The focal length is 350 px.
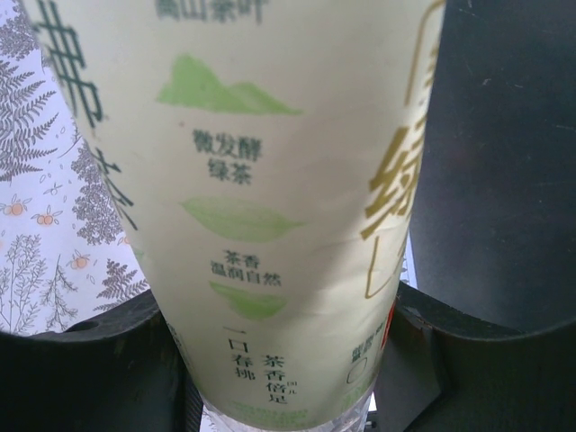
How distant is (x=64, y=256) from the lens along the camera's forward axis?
1.207ft

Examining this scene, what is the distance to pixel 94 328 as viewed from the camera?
0.233 ft

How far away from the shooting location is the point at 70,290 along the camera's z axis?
14.20 inches

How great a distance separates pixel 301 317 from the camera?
6.5cm

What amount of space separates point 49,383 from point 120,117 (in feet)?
0.120

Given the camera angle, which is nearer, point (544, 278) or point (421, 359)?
point (421, 359)

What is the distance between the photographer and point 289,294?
0.061 metres

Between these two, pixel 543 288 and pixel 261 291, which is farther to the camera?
pixel 543 288

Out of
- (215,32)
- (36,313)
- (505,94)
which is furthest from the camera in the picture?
(505,94)

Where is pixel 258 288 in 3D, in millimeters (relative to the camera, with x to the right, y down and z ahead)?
(-4, 12, 60)

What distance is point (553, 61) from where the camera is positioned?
43.2cm

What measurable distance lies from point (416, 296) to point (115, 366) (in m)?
0.076

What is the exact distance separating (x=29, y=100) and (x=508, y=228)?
56.5cm

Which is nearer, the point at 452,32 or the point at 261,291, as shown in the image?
the point at 261,291

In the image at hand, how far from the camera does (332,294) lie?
6.4 centimetres

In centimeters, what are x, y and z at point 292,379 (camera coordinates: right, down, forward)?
(0.2, 3.6, 7.7)

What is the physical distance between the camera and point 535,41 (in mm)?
437

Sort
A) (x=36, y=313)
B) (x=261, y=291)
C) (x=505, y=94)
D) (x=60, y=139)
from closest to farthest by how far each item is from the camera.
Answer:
(x=261, y=291)
(x=36, y=313)
(x=60, y=139)
(x=505, y=94)

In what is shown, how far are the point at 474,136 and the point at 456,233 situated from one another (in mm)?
120

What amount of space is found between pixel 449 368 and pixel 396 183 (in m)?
0.037

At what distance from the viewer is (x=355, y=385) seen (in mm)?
89

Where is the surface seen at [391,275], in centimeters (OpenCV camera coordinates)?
(2.2, 1.2, 7.4)

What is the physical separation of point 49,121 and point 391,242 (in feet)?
1.500
